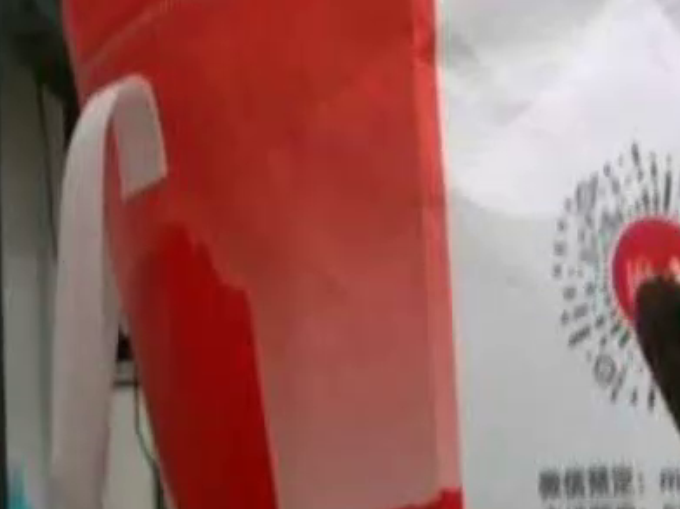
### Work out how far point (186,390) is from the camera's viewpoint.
about 0.236m

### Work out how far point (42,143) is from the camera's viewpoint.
about 1.245m

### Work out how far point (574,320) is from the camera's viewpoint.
about 0.191m

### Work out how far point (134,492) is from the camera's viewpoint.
about 1.848m

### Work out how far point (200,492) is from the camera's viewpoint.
about 0.233m

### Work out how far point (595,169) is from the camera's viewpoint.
about 0.199m

